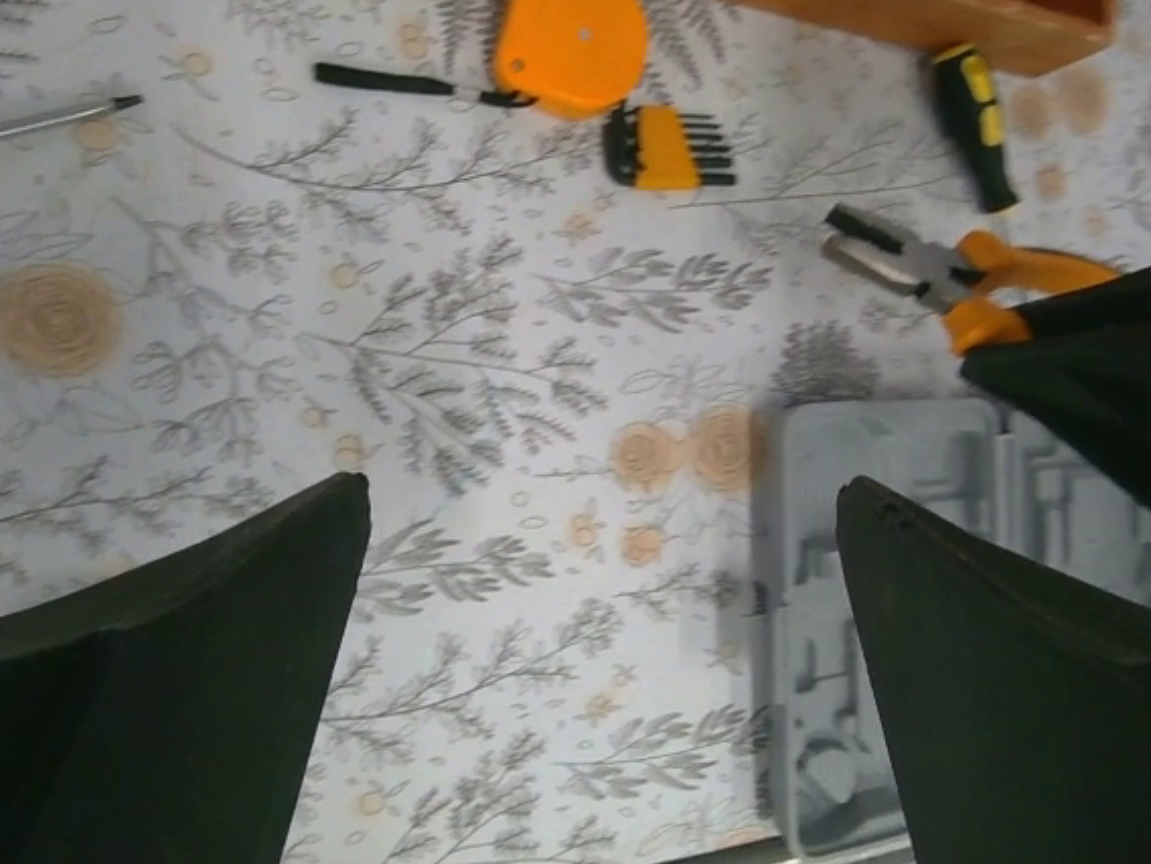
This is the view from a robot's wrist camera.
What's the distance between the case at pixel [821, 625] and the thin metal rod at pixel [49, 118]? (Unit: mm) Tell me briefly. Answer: roughly 358 mm
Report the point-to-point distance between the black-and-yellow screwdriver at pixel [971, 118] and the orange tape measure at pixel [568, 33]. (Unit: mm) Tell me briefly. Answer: roughly 202 mm
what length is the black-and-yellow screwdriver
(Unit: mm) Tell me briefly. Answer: Somewhere around 82 mm.
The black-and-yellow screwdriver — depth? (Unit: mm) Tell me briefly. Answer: 376 mm.
